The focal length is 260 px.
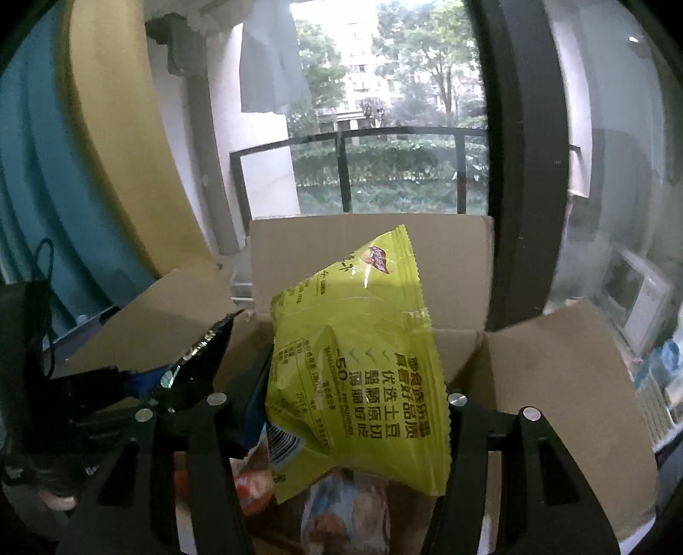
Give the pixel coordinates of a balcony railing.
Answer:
(384, 132)

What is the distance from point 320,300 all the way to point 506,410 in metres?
0.16

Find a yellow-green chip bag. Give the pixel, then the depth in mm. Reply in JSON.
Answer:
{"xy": [363, 349], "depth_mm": 80}

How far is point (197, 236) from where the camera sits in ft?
0.85

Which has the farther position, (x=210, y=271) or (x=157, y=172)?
(x=210, y=271)

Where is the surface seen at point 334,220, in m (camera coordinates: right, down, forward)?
(-0.003, -0.059, 0.263)

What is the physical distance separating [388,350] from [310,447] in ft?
0.16

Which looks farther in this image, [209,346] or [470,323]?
[470,323]

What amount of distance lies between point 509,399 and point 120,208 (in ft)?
1.34

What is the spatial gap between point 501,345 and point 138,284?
39.9 cm

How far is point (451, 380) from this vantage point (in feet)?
0.88

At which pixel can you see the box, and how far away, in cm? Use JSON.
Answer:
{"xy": [469, 260], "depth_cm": 22.6}

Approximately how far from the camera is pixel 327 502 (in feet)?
0.48

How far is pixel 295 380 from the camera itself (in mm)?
86

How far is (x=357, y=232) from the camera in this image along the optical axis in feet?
0.84

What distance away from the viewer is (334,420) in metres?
0.08

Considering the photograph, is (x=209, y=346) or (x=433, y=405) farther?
(x=209, y=346)

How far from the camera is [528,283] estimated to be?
0.715 ft

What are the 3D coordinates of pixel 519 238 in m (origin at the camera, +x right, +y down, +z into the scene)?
(0.170, -0.038, 0.201)

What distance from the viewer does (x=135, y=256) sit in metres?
0.24
